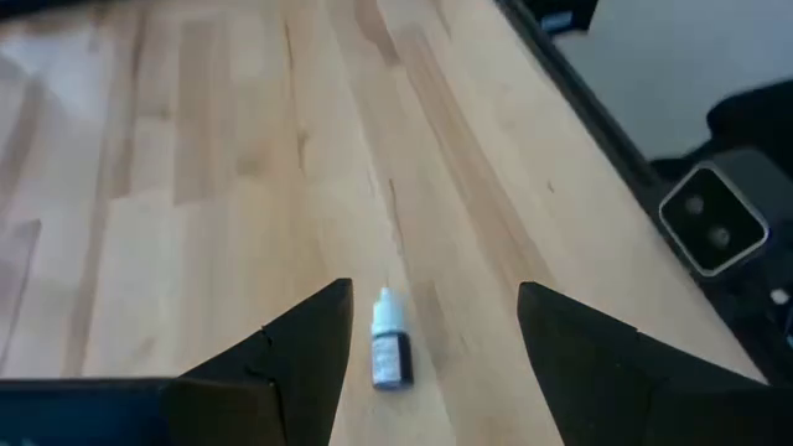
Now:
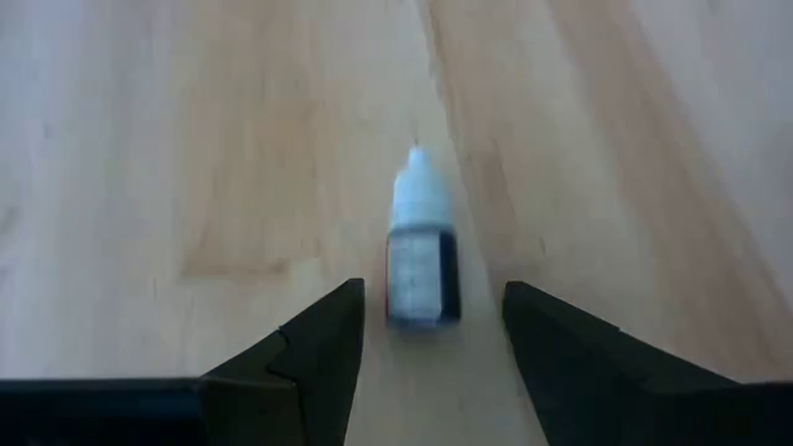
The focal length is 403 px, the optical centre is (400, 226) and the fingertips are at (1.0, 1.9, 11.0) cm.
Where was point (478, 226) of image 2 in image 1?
[424, 330]
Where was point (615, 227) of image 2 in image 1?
[504, 329]
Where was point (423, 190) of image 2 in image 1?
[388, 312]
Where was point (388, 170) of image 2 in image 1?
[370, 301]
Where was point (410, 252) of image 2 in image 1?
[382, 347]
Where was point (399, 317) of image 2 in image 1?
[378, 383]
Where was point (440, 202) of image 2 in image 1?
[398, 318]
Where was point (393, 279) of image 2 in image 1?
[374, 363]
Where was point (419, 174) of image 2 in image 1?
[387, 303]
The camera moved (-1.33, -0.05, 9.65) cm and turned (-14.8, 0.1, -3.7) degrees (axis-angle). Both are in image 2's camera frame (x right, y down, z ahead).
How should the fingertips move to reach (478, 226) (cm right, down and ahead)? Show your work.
Same point in image 1: (424, 330)
Lens distortion: small
With the camera's turn undone = (424, 330) rotated by (14.8, -0.1, 3.7) degrees = (419, 225)
Disparity in x = 419 - 478 = -59 px
Pixels from centre = 419 - 400 = 19 px
Depth = (focal length × move right - pixels from centre × move ahead) / disparity = (403 × (-1.33) - 19 × 9.65) / (-59) = (-535.99 - 183.35) / (-59) = -719.34 / (-59) = 12.2 cm
Right of the camera = (x - centre x) × depth / focal length = (478 - 400) × 12.2 / 403 = 2.4 cm
Down from the camera = (y - centre y) × depth / focal length = (226 - 226) × 12.2 / 403 = 0.0 cm
From the fingertips = (right, down, depth) - fingertips = (2.4, 0.0, 12.2) - (1.0, 1.9, 11.0) = (1.4, -1.9, 1.2) cm
Between the fingers? no
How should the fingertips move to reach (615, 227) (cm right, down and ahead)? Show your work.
Same point in image 1: (504, 329)
Lens distortion: small
With the camera's turn undone = (504, 329) rotated by (14.8, -0.1, 3.7) degrees = (496, 229)
Disparity in x = 496 - 615 = -119 px
Pixels from centre = 496 - 400 = 96 px
Depth = (focal length × move right - pixels from centre × move ahead) / disparity = (403 × (-1.33) - 96 × 9.65) / (-119) = (-535.99 - 926.4) / (-119) = -1462.39 / (-119) = 12.3 cm
Right of the camera = (x - centre x) × depth / focal length = (615 - 400) × 12.3 / 403 = 6.6 cm
Down from the camera = (y - centre y) × depth / focal length = (227 - 226) × 12.3 / 403 = 0.0 cm
From the fingertips = (right, down, depth) - fingertips = (6.6, 0.0, 12.3) - (1.0, 1.9, 11.0) = (5.6, -1.9, 1.3) cm
Between the fingers? no
